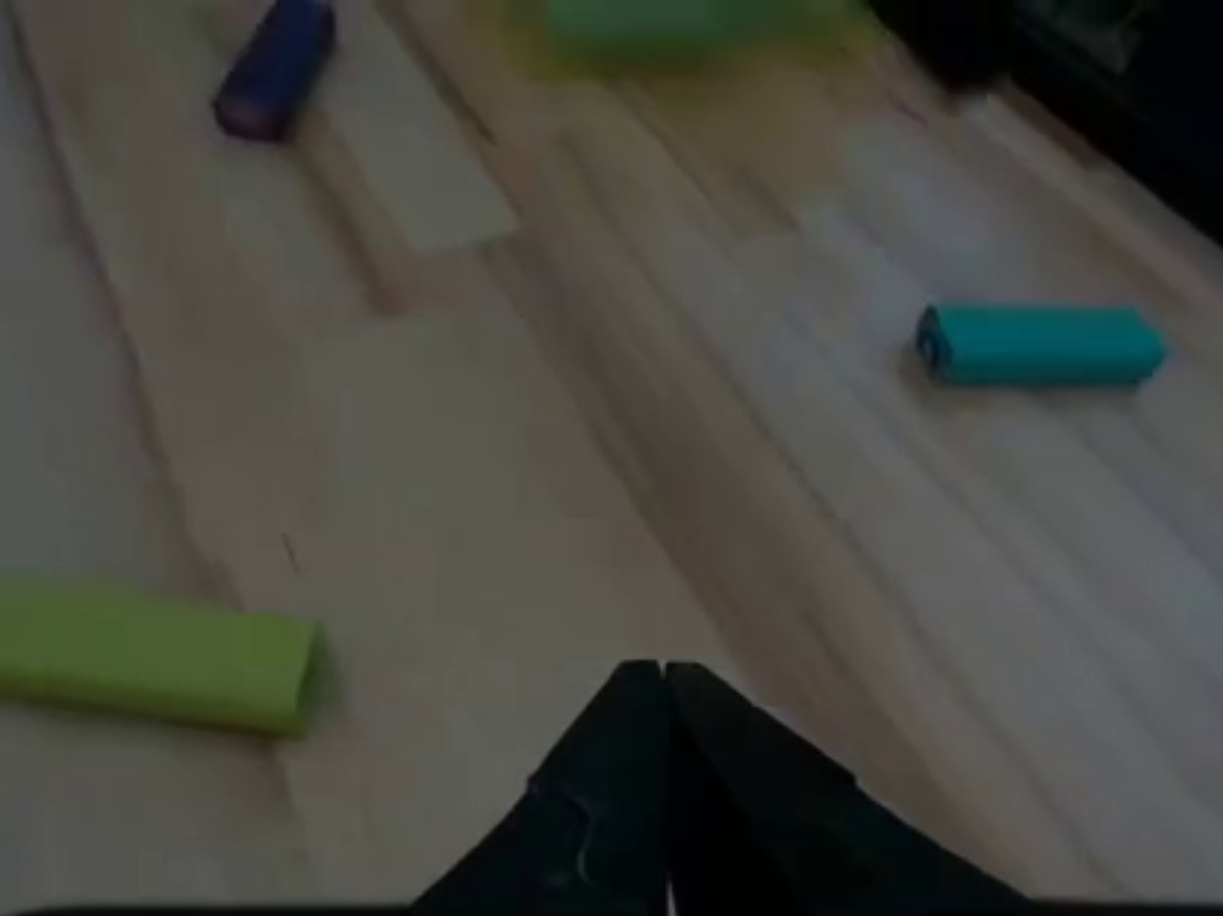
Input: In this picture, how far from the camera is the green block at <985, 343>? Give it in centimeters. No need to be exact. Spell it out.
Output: Thirty centimetres
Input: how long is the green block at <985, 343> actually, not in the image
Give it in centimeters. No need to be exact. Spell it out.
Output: Eight centimetres
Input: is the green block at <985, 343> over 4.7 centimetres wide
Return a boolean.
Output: False
